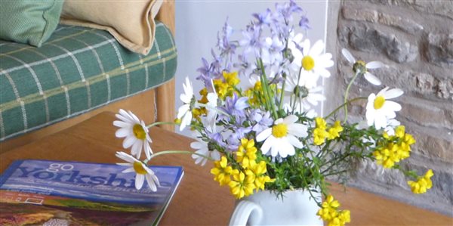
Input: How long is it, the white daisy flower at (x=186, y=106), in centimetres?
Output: Roughly 6.4 centimetres.
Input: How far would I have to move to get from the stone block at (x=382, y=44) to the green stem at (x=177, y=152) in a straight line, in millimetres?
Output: Roughly 1379 millimetres.
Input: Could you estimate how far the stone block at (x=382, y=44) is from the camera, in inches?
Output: Roughly 99.8 inches.
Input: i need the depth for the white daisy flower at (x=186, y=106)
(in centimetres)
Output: Roughly 122.2 centimetres.
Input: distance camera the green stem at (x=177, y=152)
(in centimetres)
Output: Roughly 125.3 centimetres.
